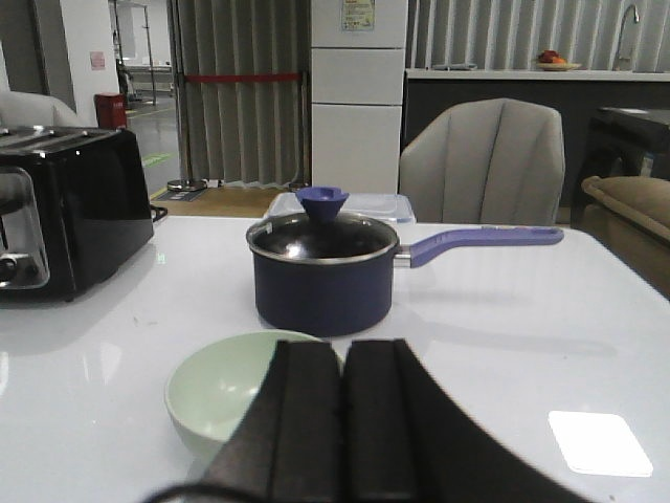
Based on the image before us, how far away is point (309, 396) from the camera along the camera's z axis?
93mm

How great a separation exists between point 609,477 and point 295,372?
0.370m

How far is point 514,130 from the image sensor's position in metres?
1.517

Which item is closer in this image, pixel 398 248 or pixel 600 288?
pixel 398 248

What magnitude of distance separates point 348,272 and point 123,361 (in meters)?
0.237

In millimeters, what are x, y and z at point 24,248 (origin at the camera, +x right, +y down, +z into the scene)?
(-347, 11, 588)

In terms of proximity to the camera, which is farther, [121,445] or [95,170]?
[95,170]

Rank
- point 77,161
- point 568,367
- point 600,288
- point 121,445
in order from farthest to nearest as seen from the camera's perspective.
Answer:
point 600,288 > point 77,161 > point 568,367 > point 121,445

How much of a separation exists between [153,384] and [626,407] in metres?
0.417

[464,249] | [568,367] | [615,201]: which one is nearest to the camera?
[568,367]

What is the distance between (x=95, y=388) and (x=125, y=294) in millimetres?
193

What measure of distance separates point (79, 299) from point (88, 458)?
29.1 cm

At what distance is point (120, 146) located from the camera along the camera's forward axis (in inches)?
27.77

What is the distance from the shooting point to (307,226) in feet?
1.944

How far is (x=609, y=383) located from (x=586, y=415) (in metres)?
0.064

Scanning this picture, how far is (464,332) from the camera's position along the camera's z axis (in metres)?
0.565

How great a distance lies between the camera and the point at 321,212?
1.882 ft

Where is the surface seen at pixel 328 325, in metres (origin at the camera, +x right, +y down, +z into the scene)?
(-0.004, 0.090, 0.540)

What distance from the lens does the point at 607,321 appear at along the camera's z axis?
1.945ft

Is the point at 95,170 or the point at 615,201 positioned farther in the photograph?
the point at 615,201

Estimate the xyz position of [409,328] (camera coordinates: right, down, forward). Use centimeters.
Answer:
(8.7, 9.9, 57.1)

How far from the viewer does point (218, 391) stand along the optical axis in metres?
0.446

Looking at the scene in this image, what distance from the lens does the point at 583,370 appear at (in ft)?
1.638
